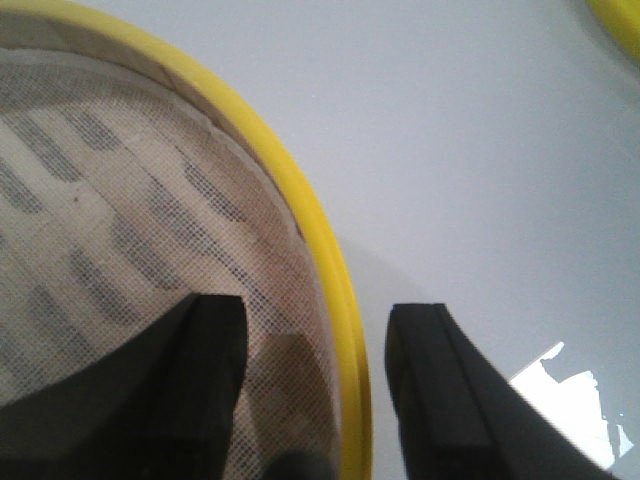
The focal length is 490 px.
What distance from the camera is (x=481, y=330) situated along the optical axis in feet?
0.744

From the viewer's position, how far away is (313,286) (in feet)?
0.588

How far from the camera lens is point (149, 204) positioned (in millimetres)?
203

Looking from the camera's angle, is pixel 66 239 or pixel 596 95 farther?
pixel 596 95

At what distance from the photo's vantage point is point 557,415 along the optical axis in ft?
0.712

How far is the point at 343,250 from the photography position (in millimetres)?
237

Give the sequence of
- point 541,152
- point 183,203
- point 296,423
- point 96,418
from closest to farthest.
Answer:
1. point 96,418
2. point 296,423
3. point 183,203
4. point 541,152

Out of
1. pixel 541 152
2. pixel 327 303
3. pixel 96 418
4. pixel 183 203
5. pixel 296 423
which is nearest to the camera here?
pixel 96 418

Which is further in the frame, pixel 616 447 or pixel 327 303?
pixel 616 447

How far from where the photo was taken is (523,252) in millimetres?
235

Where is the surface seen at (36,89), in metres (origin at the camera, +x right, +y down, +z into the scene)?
(-0.119, -0.054, 0.207)

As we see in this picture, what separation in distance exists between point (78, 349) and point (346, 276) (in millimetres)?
110

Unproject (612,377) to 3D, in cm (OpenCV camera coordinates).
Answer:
(13.0, 7.1, 22.1)

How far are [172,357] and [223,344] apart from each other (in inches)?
0.42

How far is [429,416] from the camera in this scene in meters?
0.078

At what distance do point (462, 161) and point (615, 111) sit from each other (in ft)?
0.275

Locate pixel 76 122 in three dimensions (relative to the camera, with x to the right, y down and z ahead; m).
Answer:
(-0.103, -0.040, 0.209)

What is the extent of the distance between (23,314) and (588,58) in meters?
0.292

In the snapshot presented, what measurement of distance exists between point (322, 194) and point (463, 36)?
11.6 centimetres

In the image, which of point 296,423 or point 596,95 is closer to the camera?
point 296,423

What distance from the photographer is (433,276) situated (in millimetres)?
233

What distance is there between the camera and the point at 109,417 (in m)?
0.069

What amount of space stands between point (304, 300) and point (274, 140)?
62 mm
